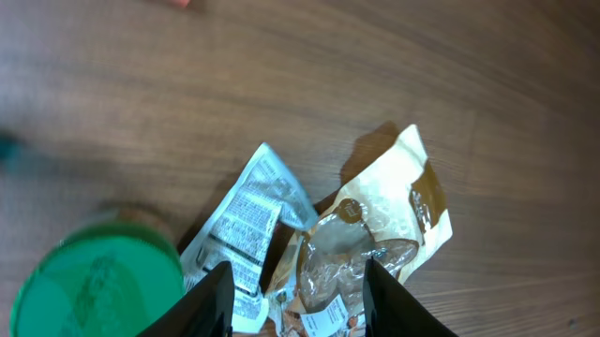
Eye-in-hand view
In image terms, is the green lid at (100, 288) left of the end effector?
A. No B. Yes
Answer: B
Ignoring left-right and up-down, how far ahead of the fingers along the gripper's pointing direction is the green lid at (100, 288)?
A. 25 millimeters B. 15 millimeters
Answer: A
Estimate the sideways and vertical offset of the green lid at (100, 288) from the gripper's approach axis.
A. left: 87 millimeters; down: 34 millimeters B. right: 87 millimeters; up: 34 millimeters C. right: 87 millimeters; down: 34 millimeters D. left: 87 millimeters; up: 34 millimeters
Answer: A
